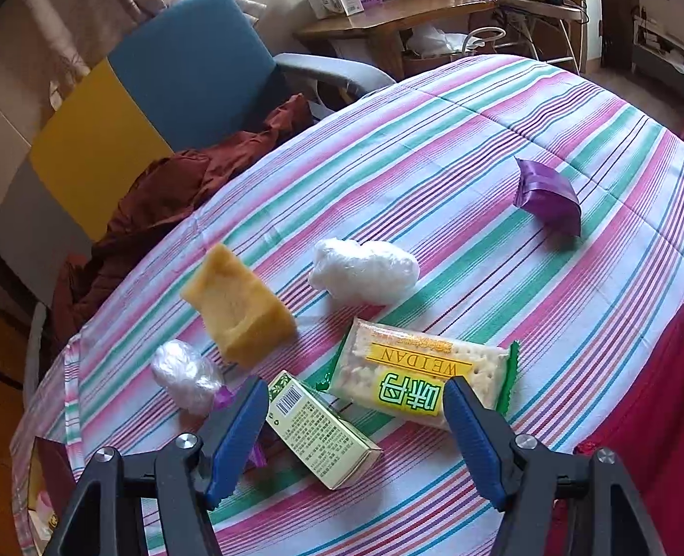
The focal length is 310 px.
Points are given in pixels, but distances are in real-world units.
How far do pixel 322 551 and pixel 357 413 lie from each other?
3.73 inches

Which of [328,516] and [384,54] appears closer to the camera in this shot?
[328,516]

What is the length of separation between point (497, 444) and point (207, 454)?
80 mm

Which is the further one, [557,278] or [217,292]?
[217,292]

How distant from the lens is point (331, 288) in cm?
20.1

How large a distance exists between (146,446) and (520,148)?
17.64 inches

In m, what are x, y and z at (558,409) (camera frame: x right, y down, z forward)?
(0.120, 0.071, 0.126)

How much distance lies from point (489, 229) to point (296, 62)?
69.6 centimetres

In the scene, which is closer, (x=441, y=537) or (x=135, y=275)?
(x=441, y=537)

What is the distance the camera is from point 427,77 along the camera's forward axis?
35.5 centimetres

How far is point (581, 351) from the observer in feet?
0.446

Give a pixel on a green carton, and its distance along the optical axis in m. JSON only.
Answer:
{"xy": [320, 429], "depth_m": 0.144}

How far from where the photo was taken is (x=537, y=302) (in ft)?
0.537

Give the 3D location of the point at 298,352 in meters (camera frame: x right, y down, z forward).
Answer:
(-0.031, 0.052, 0.208)

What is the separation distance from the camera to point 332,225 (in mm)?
257

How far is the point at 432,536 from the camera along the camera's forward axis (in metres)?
0.114

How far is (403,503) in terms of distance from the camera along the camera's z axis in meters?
0.131

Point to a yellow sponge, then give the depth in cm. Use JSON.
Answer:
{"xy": [238, 306], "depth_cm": 19.5}

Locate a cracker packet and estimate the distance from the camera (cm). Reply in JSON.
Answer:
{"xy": [419, 379], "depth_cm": 14.9}

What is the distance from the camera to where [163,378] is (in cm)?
19.7

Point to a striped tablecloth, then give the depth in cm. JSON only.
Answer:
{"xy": [461, 160], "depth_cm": 24.8}
